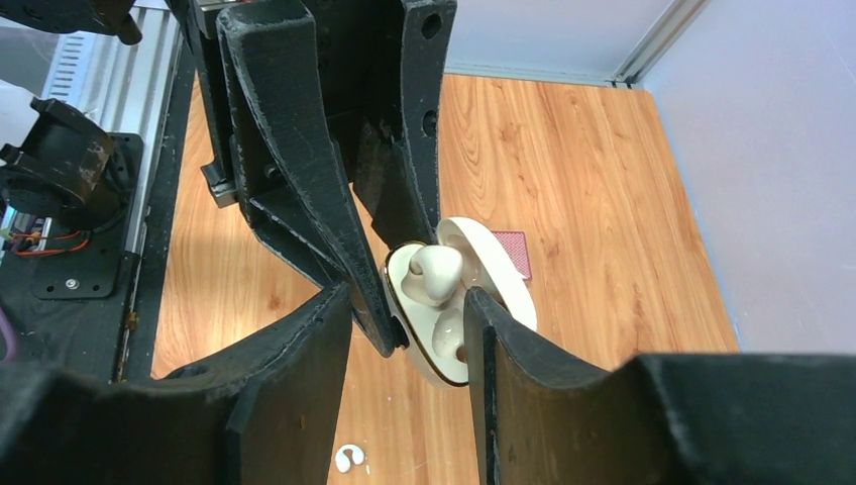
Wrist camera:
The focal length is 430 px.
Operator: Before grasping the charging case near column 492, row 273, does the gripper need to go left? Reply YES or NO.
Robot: NO.
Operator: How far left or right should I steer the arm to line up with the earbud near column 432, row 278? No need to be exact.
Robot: 0.01 m right.
